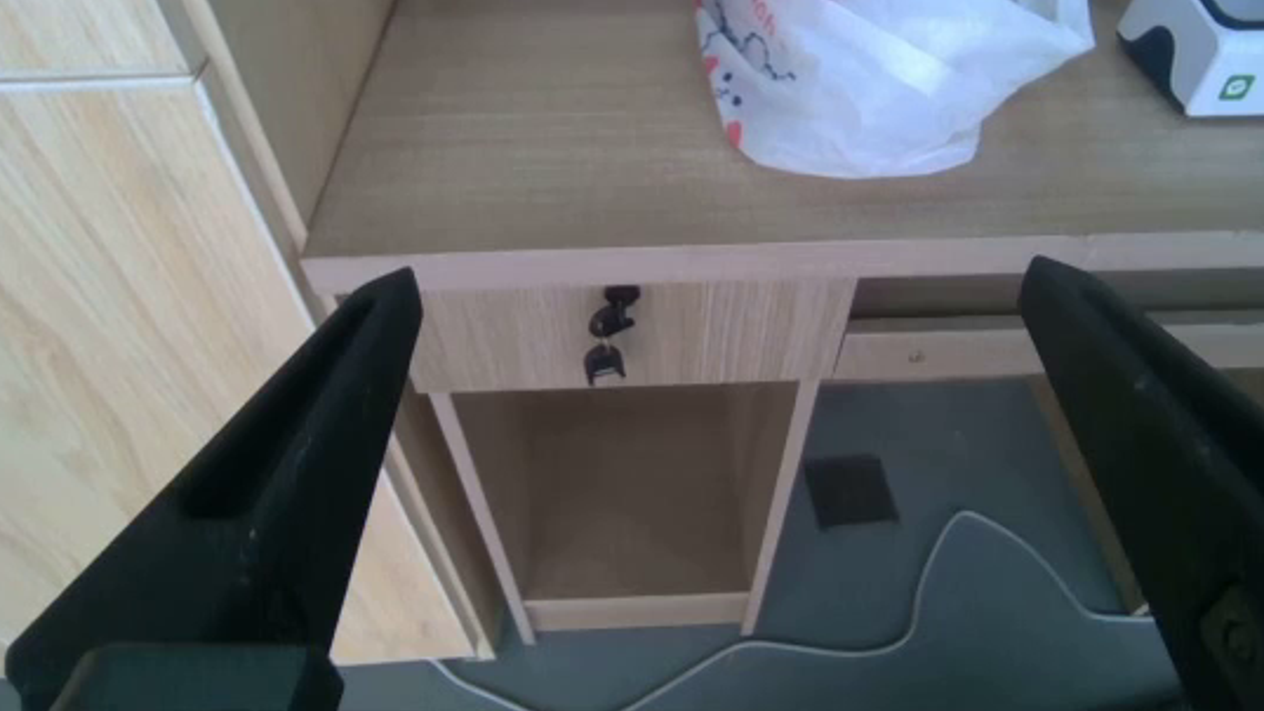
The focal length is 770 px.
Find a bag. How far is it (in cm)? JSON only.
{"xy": [869, 50], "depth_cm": 39.9}
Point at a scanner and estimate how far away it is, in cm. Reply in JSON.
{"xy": [1239, 31], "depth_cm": 46.3}
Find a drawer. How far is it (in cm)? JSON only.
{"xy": [627, 342], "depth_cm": 49.1}
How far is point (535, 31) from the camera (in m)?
0.562
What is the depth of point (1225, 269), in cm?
49.7
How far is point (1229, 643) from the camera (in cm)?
8.1
